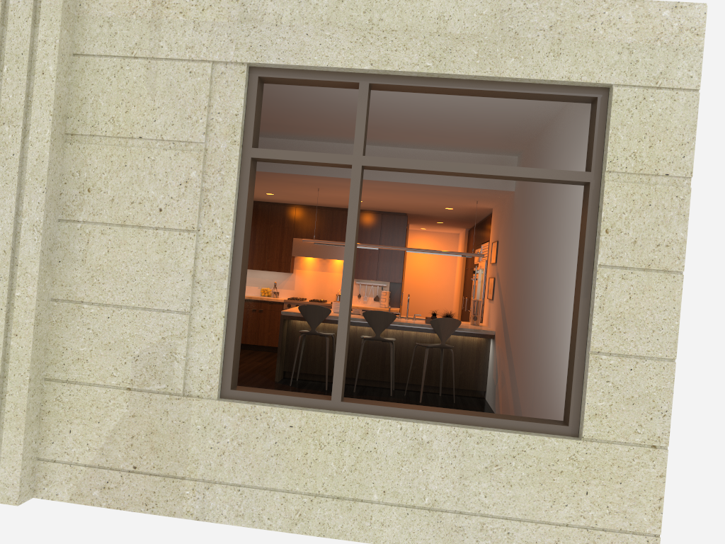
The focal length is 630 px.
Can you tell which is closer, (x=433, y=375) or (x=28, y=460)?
(x=28, y=460)

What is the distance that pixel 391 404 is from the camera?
13.6ft

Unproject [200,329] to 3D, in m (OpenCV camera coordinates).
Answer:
(-1.06, 0.38, 4.11)

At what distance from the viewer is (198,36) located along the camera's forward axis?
13.5ft

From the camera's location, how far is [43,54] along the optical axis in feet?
13.3

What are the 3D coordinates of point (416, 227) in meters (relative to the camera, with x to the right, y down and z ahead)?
(1.20, -0.98, 13.93)

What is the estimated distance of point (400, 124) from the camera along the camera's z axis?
6.24 m

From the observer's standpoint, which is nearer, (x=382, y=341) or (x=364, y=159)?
(x=364, y=159)

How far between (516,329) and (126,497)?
3.96m

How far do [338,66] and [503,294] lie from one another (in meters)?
4.22

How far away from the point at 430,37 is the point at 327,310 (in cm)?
436

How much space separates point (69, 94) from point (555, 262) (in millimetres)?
3745

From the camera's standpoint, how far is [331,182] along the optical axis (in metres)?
7.90

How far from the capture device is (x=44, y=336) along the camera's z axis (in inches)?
165

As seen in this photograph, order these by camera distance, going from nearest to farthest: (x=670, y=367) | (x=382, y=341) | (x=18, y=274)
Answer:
(x=670, y=367) → (x=18, y=274) → (x=382, y=341)

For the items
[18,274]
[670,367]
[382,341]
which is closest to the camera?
[670,367]

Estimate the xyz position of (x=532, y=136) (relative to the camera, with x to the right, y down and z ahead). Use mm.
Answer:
(1691, -1352, 6261)

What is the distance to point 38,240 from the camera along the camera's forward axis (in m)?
4.06

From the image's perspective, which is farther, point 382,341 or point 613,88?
point 382,341

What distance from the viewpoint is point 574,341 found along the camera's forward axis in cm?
398

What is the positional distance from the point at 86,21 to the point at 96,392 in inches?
97.3

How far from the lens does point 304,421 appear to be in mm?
4012

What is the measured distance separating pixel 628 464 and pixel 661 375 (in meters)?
0.58
